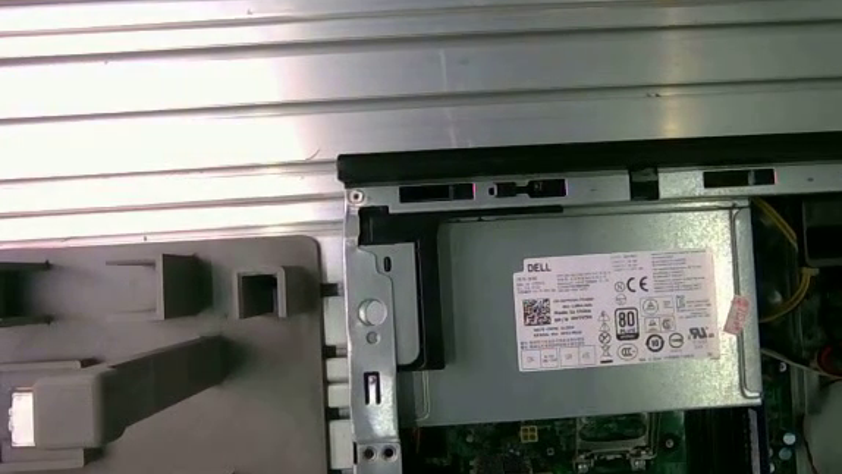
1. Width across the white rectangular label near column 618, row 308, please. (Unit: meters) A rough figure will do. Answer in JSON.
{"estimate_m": 0.04}
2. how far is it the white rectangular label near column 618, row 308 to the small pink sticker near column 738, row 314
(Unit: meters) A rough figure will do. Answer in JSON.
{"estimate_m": 0.05}
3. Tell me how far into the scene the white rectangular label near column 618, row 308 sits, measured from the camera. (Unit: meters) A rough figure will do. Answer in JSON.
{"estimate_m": 0.22}
